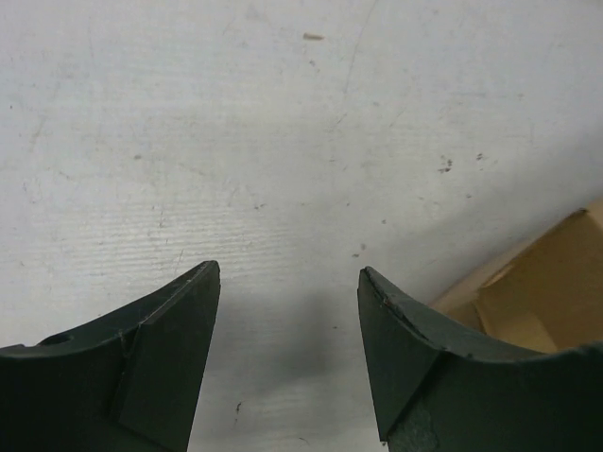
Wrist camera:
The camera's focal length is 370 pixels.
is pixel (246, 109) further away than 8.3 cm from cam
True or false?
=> true
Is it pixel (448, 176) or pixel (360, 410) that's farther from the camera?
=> pixel (448, 176)
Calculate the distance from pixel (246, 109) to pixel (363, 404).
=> 17.0 cm
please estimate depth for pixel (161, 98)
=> 19.7 cm
